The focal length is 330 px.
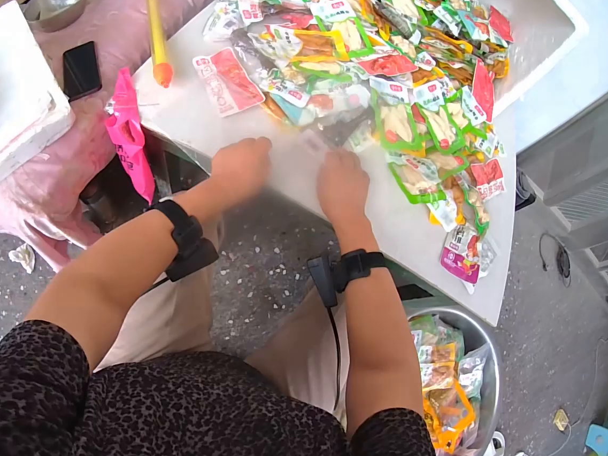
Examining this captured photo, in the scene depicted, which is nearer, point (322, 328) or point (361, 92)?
point (322, 328)

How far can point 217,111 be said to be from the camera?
0.48 meters

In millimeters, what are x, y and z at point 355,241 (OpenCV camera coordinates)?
(68, 17, 426)

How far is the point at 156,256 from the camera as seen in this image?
316 millimetres

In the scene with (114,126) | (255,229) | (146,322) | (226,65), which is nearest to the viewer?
(146,322)

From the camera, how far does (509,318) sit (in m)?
1.21

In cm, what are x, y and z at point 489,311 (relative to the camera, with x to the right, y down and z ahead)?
(36.2, 14.8, 53.9)

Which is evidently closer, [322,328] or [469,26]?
[322,328]

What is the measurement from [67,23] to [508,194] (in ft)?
3.59

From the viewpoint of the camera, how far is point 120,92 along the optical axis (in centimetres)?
44.8

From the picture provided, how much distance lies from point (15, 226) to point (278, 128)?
49.1cm

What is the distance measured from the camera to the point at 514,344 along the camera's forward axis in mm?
1192

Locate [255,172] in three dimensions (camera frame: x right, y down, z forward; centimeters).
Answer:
(-6.1, -7.2, 41.4)

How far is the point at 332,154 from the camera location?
0.47 meters

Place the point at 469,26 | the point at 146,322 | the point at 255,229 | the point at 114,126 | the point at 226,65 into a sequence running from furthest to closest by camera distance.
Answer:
the point at 255,229
the point at 469,26
the point at 226,65
the point at 114,126
the point at 146,322

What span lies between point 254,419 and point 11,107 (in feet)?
2.07

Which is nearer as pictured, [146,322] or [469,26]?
[146,322]

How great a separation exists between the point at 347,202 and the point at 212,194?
7.06 inches

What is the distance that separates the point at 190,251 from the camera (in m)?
0.37

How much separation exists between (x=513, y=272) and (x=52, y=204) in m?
1.65

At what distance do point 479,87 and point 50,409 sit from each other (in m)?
0.85

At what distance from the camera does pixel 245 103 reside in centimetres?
48.9

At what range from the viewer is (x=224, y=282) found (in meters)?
0.87
